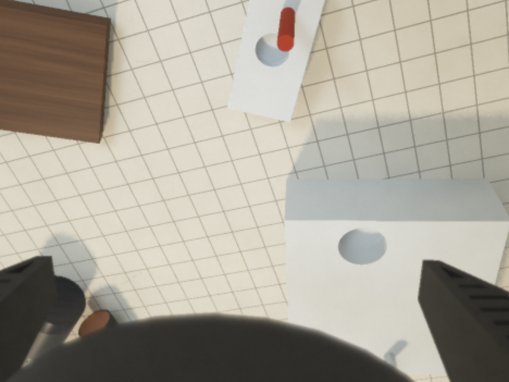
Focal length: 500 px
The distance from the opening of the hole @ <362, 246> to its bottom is 1.5 cm.
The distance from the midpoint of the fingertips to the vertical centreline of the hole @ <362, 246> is 13.8 cm.
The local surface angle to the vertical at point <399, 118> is 90 degrees.
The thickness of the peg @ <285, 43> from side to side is 0.8 cm.
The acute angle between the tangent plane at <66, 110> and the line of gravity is 81 degrees.
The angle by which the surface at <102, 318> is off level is 90 degrees.
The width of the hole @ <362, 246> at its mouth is 3.3 cm.
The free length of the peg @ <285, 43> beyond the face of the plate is 5.1 cm.
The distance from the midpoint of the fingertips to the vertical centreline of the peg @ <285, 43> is 3.2 cm.
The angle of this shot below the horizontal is 55 degrees.
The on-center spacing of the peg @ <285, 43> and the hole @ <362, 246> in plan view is 16.1 cm.
